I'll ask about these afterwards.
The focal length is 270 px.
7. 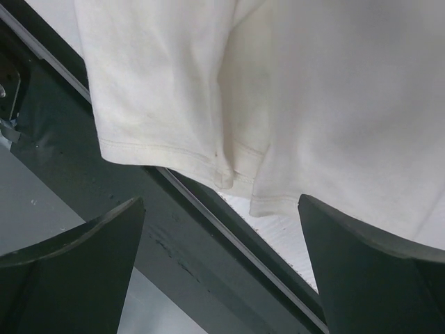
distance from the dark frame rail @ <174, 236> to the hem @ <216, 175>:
3.7 inches
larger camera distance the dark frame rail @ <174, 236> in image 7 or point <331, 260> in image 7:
The dark frame rail @ <174, 236> in image 7
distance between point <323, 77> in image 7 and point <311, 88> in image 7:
0.3 inches
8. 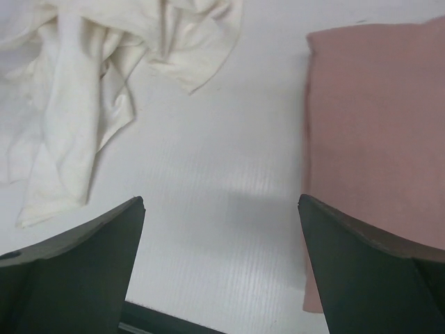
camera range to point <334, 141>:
8.7 inches
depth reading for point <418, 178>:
8.0 inches
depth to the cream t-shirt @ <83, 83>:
13.4 inches
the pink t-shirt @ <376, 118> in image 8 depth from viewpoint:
8.4 inches
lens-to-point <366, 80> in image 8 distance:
8.6 inches
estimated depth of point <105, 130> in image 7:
8.2 inches
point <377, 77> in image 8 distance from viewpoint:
8.5 inches
